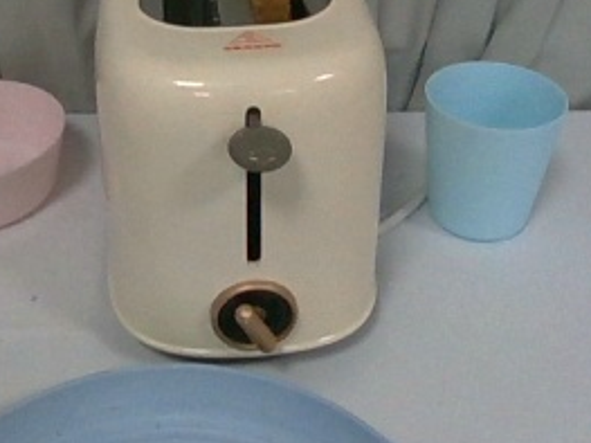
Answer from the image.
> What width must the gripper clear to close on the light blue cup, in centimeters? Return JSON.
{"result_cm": 6.4}
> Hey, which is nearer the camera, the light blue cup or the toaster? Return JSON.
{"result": "toaster"}
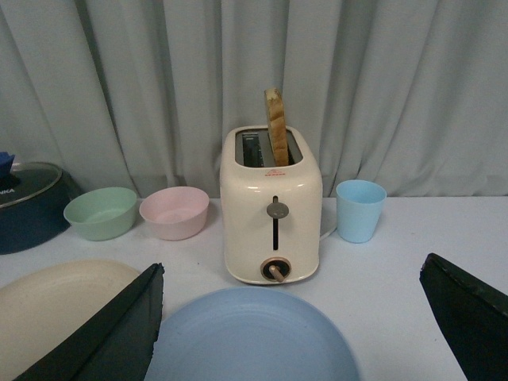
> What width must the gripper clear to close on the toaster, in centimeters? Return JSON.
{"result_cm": 12.0}
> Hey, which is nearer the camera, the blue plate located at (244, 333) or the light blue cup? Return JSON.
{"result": "blue plate"}
